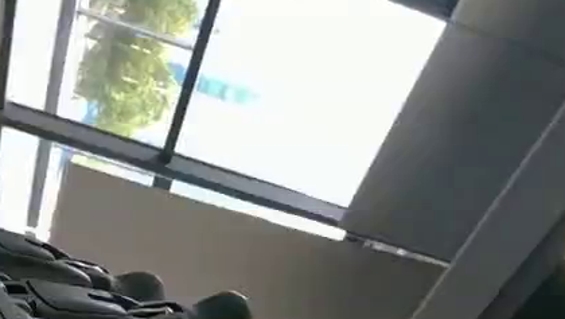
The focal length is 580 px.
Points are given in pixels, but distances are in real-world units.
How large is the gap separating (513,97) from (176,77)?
1862 millimetres

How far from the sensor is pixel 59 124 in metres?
3.386

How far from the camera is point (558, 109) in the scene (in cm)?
329.6

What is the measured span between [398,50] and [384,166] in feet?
2.179

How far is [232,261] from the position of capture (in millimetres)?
3748

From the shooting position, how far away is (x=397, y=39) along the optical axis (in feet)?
10.669

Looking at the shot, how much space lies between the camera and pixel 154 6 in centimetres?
317.7

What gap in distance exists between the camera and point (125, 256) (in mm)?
3705

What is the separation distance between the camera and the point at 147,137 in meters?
3.523

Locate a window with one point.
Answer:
(265, 86)

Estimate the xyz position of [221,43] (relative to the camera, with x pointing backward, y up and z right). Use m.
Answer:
(-3.269, 0.649, -0.349)

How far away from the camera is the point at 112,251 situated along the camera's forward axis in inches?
145.24

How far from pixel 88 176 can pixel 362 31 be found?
5.939 feet

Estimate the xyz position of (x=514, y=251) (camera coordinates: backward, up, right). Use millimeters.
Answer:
(-3573, -545, 1369)

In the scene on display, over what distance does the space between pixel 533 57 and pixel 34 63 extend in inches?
108.04
